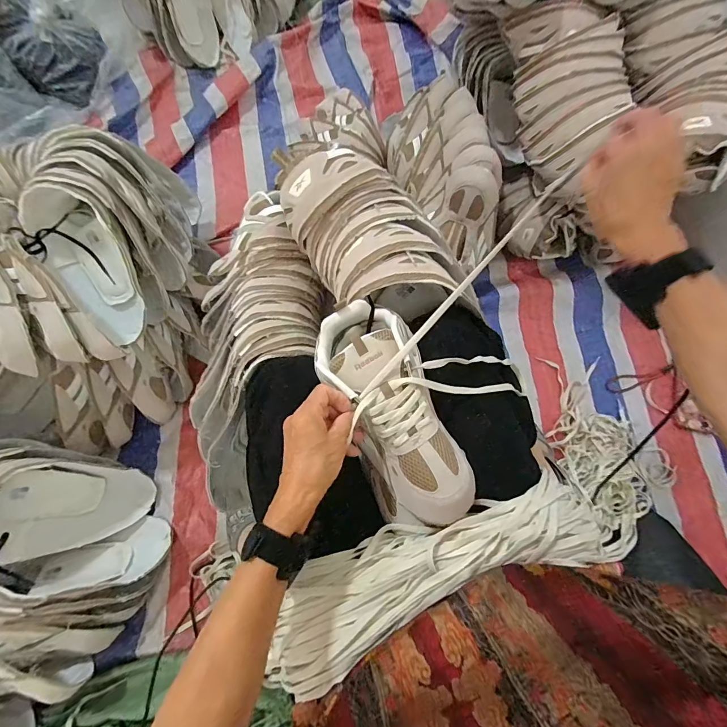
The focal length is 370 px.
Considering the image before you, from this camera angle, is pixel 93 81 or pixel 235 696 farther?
pixel 93 81

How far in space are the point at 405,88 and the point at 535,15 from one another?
0.421 m

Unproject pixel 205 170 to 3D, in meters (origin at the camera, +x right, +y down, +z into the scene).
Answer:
(-0.381, -0.465, 0.882)

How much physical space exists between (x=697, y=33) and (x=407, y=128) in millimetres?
480

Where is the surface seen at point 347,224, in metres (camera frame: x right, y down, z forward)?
(-0.020, -0.179, 0.471)

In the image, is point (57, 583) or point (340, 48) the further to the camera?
point (340, 48)

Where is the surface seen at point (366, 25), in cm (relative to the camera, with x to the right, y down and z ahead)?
(0.9, -92.4, 100.4)

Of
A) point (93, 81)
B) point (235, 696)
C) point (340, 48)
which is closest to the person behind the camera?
point (235, 696)

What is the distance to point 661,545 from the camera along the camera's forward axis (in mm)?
643

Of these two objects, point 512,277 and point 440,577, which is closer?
point 440,577

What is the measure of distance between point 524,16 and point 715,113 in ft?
1.151

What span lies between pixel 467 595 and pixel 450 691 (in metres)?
0.071

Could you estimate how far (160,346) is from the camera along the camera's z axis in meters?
0.654

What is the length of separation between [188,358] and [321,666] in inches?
23.94

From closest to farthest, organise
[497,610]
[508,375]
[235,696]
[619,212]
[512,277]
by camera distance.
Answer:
[235,696] < [497,610] < [619,212] < [508,375] < [512,277]

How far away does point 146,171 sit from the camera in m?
0.636

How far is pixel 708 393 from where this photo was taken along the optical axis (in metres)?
0.279

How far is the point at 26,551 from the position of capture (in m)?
0.553

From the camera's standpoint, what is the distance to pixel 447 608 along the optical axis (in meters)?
0.309

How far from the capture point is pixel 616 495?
0.647 m

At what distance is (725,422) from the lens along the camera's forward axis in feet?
0.888

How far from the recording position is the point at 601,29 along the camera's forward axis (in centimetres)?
59.7

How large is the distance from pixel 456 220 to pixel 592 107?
0.251 meters
